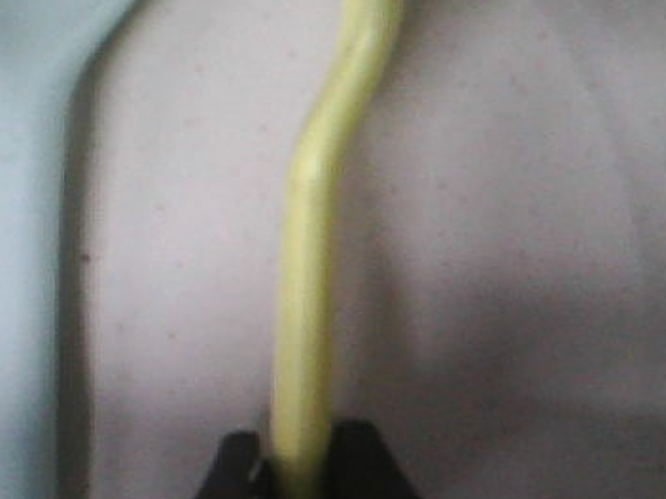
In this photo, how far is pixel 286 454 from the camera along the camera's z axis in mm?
107

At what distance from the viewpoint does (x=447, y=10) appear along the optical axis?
0.11m

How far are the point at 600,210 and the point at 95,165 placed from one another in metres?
0.06

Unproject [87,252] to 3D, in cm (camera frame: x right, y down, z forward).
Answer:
(-3.2, 0.0, 12.1)

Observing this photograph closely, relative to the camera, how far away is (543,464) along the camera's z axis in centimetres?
11.7

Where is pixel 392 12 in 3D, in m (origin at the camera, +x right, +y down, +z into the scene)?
(0.007, -0.028, 0.110)

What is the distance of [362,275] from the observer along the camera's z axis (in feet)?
0.39

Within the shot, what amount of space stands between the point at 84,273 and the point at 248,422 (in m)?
0.03

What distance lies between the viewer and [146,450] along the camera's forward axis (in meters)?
0.12

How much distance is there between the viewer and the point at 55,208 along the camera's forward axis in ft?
0.38

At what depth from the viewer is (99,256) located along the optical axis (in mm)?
121

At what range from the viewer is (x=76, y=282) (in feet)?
0.40

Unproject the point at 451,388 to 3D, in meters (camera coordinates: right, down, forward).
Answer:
(0.015, 0.018, 0.118)

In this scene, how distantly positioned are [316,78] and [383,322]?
3.2 cm

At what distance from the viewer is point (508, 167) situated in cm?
11.5

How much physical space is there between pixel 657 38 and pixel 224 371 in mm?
67

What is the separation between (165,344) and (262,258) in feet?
0.06
